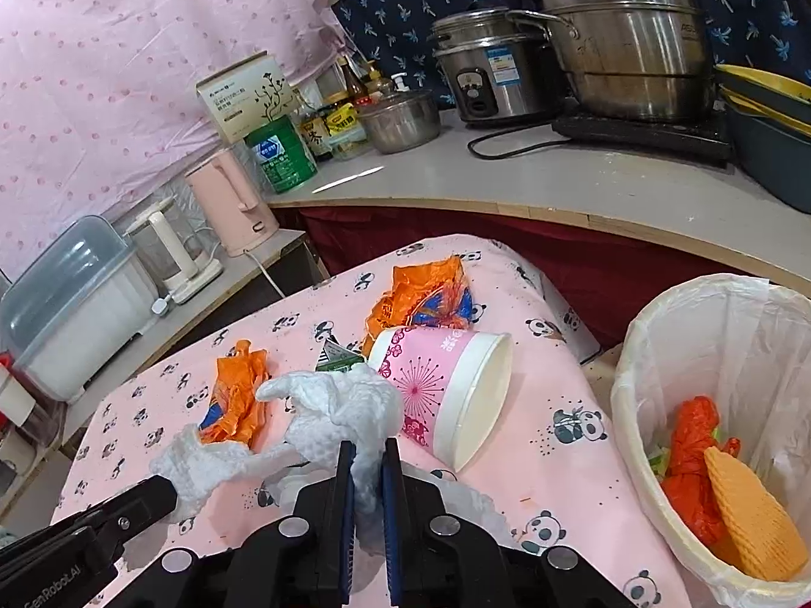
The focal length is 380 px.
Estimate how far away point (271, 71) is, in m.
0.71
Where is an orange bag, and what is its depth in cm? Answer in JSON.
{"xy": [236, 417], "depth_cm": 31.5}
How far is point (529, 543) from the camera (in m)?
0.17
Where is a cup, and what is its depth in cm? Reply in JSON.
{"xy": [450, 375], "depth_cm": 21.3}
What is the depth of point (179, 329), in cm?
67.9
